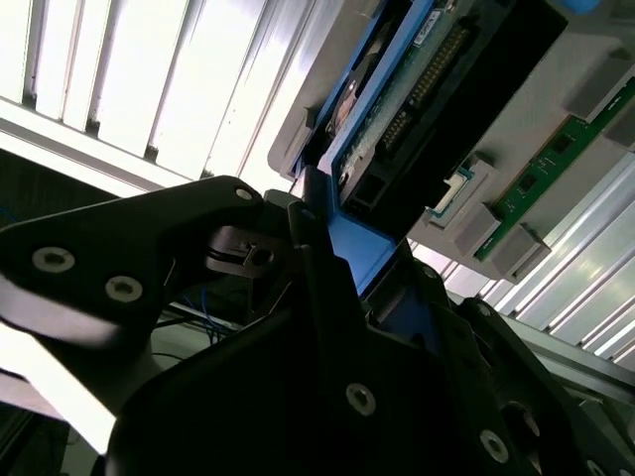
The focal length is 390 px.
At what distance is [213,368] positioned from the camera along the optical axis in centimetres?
6.6

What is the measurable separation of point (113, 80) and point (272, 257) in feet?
0.66

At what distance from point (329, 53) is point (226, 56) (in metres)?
0.06

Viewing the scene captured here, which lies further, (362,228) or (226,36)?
(226,36)

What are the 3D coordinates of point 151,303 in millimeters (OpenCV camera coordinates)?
(-28, 12, 67)

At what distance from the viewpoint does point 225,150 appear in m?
0.26

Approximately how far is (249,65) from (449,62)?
6.68 inches

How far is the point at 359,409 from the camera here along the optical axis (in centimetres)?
6.2

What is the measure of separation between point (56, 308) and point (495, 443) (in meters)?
0.07

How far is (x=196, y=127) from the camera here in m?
0.26

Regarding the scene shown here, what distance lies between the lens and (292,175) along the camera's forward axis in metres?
0.25

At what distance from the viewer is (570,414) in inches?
3.37

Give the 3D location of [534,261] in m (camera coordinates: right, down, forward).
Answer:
(0.153, 0.018, 0.273)

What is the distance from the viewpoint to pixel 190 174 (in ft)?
0.90

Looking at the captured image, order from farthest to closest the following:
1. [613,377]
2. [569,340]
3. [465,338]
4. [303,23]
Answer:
[613,377] → [569,340] → [303,23] → [465,338]

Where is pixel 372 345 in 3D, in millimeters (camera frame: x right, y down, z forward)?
(12, 23, 81)

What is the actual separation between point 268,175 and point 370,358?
0.21 metres

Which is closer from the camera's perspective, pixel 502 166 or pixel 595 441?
pixel 595 441

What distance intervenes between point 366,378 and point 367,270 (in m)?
0.06

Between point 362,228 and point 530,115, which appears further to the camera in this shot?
point 530,115

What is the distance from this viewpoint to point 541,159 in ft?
0.82

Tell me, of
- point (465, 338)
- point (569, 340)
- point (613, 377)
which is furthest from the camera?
point (613, 377)

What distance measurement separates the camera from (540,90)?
232 mm
